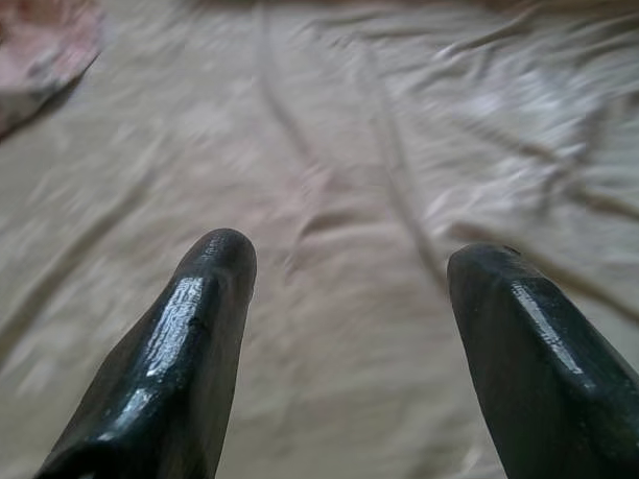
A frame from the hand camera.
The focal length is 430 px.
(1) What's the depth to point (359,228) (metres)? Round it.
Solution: Its depth is about 0.41 m.
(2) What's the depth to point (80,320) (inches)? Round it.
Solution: I'd estimate 15 in.
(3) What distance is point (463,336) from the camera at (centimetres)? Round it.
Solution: Estimated at 10 cm.
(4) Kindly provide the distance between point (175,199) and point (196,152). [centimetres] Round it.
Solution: Around 9 cm, point to point.
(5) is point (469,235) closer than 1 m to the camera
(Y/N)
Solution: Y
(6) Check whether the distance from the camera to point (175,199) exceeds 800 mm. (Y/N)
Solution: N
